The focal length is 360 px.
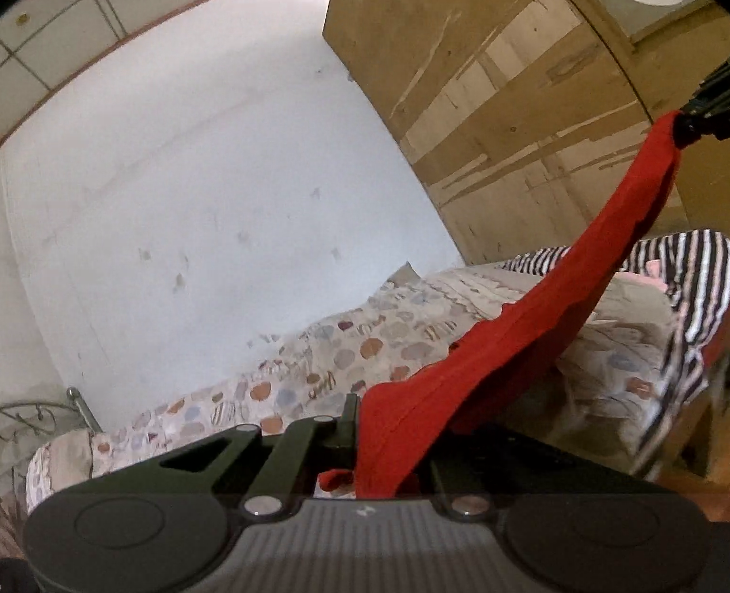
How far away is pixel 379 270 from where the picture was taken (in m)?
1.853

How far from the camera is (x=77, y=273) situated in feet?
4.939

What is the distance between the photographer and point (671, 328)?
350 mm

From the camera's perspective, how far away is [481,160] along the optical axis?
1.334 metres

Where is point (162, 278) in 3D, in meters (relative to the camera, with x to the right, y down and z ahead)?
(-1.049, -0.109, 1.624)

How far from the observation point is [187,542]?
42mm

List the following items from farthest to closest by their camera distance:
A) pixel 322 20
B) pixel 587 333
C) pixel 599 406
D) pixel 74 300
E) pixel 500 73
pixel 322 20, pixel 74 300, pixel 500 73, pixel 587 333, pixel 599 406

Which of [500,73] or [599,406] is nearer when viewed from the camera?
[599,406]

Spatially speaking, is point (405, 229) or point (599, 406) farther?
point (405, 229)

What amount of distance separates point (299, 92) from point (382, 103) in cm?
48.0

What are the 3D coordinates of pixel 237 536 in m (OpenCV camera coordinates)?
(-0.022, 0.040, 0.046)

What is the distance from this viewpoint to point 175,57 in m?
1.603

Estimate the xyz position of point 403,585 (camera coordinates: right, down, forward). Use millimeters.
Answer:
(5, 41, 37)

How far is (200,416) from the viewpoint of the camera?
83.9cm

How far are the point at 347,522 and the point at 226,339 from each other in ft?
5.879

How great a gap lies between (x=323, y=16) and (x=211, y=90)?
0.897m

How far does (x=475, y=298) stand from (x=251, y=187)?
136.2 cm

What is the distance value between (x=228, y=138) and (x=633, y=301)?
6.332ft

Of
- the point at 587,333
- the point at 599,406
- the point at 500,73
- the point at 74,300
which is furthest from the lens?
the point at 74,300

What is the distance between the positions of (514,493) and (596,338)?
427 millimetres

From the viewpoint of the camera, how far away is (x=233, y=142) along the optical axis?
5.593 ft

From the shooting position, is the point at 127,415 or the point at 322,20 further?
the point at 322,20

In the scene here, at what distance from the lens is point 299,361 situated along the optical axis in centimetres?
88.7
